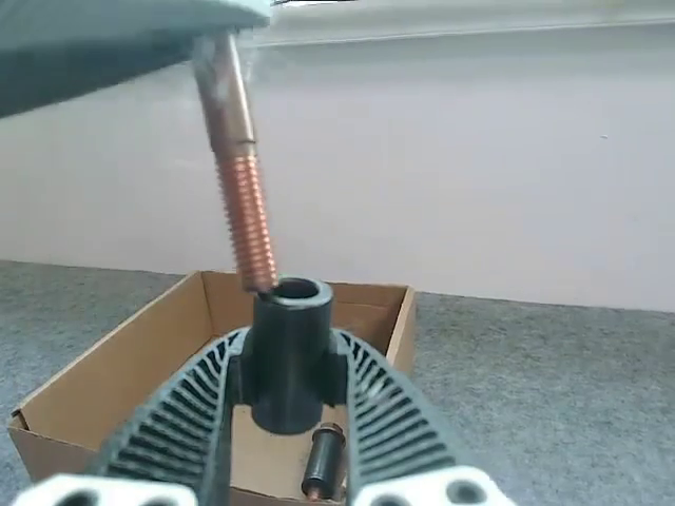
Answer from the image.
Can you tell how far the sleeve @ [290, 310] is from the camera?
4.2in
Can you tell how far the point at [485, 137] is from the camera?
16.1in
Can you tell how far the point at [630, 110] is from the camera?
14.6in
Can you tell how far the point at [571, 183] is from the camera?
15.8in
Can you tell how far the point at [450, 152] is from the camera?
16.6in
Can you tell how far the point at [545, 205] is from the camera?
16.3in
